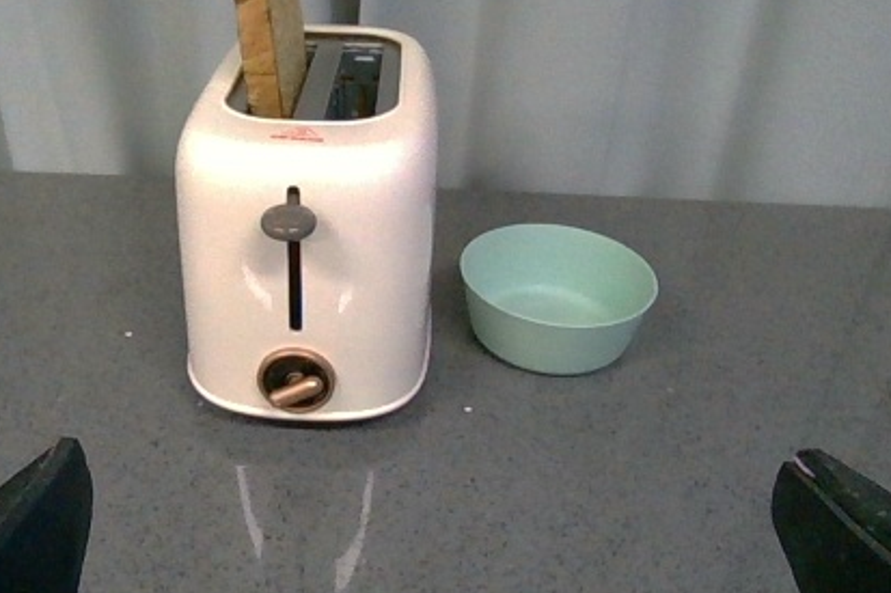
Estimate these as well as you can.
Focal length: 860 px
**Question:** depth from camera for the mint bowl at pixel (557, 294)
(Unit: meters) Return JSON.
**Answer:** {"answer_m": 0.583}

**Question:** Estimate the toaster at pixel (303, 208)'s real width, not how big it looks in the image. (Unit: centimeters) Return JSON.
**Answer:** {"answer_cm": 12.1}

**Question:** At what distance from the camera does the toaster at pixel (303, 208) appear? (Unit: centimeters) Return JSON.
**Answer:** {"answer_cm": 37.6}

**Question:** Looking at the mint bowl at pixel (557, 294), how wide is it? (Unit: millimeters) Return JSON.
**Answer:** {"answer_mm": 115}

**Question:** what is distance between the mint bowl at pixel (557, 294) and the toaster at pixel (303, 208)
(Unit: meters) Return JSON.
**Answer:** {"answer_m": 0.265}

